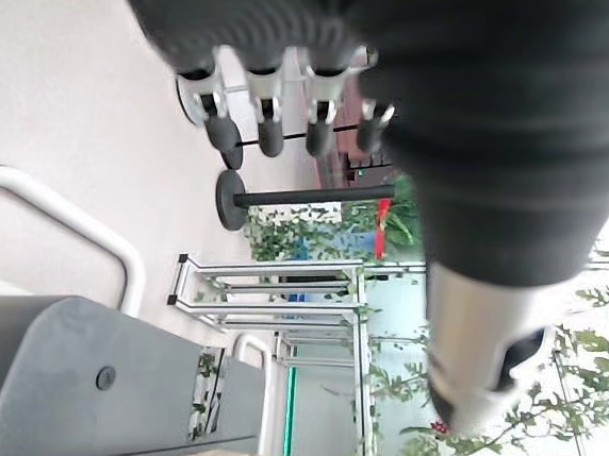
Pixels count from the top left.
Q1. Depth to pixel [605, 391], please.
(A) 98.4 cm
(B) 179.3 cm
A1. (A) 98.4 cm

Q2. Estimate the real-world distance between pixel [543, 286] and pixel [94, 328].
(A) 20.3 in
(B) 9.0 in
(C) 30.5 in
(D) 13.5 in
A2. (D) 13.5 in

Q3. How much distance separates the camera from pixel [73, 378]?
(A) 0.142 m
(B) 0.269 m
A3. (B) 0.269 m

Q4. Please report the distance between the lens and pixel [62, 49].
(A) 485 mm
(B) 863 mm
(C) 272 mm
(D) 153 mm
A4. (B) 863 mm

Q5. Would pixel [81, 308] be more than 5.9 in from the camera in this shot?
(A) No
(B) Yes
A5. (B) Yes

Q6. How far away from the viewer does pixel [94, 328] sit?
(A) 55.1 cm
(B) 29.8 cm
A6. (B) 29.8 cm

